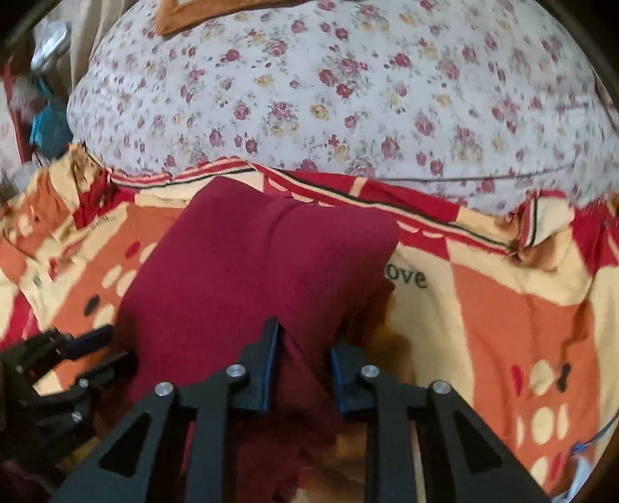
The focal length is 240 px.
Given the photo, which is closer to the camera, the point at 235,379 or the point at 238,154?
the point at 235,379

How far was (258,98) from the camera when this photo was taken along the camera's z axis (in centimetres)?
27.8

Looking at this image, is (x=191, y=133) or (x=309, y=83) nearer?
(x=309, y=83)

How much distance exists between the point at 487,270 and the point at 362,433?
235 mm

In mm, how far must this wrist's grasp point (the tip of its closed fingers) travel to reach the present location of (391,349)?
91

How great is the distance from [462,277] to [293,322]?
21.3cm

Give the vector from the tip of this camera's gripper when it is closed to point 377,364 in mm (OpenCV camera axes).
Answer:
(60, 41, 36)

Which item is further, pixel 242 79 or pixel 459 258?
pixel 242 79

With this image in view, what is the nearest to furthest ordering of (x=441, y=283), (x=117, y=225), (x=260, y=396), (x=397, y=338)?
(x=260, y=396), (x=397, y=338), (x=441, y=283), (x=117, y=225)

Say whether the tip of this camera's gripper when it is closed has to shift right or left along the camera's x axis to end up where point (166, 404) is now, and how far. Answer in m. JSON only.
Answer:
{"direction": "left", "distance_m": 0.042}

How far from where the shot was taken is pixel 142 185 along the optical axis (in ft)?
1.236

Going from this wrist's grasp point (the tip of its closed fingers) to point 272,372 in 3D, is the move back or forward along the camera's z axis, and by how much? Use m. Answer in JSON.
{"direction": "back", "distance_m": 0.043}

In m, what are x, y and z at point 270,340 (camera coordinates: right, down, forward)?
(-0.012, 0.032, 0.095)

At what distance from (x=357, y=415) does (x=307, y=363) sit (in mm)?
41

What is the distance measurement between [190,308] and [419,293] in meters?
0.195

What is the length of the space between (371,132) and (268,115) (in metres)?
0.144

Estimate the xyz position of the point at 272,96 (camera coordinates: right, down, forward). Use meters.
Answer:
(-0.037, -0.237, 0.272)

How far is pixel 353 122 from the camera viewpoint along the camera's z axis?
0.263 m

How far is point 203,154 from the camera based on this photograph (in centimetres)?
33.7

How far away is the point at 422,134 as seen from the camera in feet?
0.801

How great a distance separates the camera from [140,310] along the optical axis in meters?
0.146

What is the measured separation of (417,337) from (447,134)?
259mm

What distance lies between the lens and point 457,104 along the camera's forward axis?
0.215 meters

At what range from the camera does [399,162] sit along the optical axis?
26.8 cm

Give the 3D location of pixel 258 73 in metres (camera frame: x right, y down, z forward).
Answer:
(-0.060, -0.280, 0.261)

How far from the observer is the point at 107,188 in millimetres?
381

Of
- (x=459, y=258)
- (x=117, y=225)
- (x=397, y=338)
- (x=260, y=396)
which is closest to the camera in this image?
(x=260, y=396)
